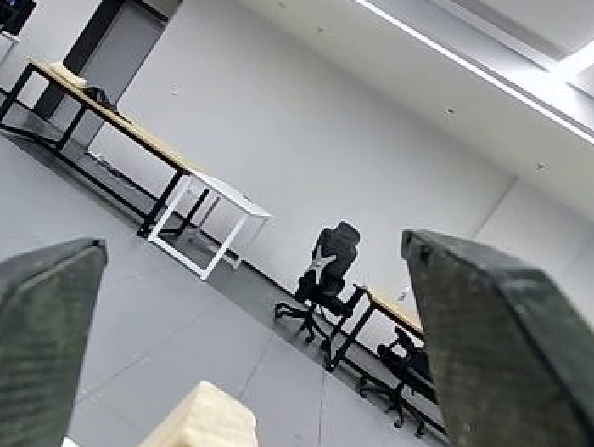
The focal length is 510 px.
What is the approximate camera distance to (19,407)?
6.8cm

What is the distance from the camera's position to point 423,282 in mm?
92

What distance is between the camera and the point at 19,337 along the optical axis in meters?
0.068

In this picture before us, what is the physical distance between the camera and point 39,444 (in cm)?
7.5

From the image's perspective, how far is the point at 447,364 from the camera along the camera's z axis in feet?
0.273
